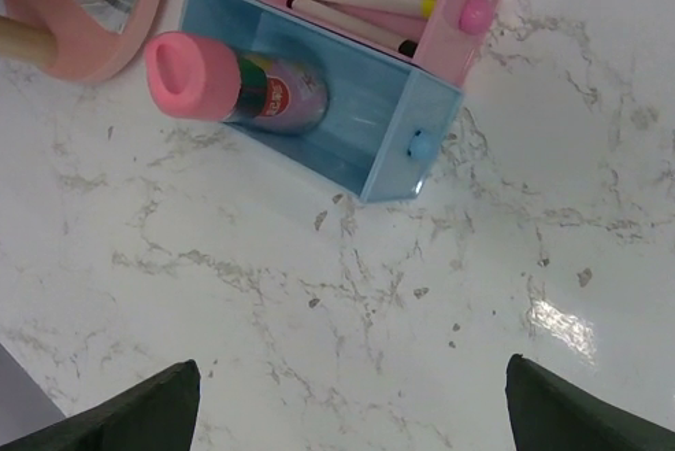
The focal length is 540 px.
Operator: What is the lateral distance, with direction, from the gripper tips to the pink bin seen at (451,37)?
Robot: right 5.3 centimetres
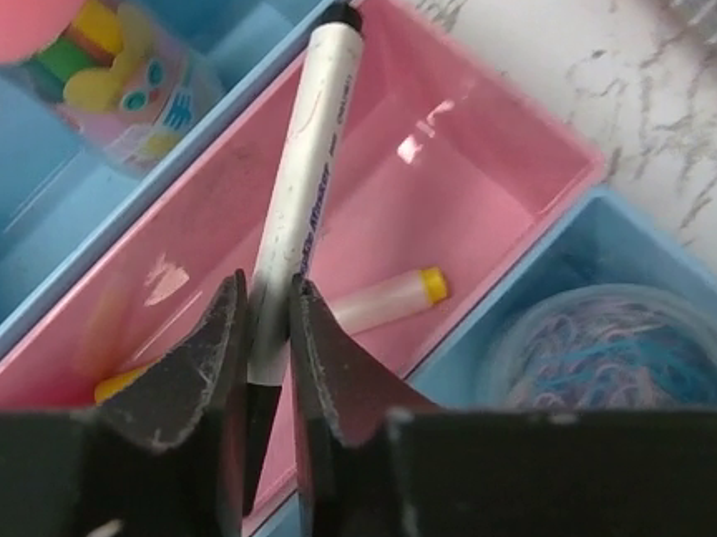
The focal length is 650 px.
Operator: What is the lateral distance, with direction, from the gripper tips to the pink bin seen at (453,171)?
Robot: right 6.2 centimetres
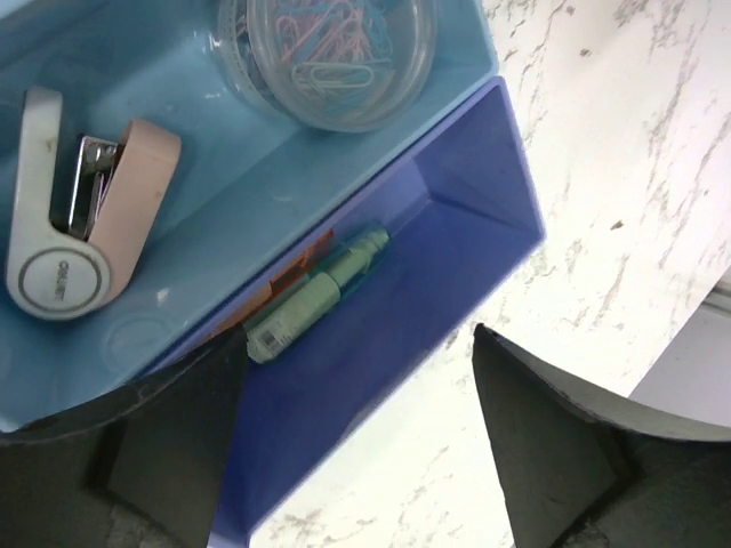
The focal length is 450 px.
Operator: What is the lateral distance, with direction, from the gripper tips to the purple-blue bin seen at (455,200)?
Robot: right 4.7 centimetres
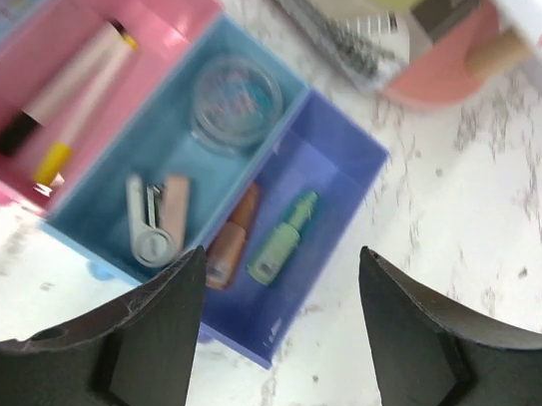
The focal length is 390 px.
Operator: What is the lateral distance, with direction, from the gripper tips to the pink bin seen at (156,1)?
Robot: left 9.3 centimetres
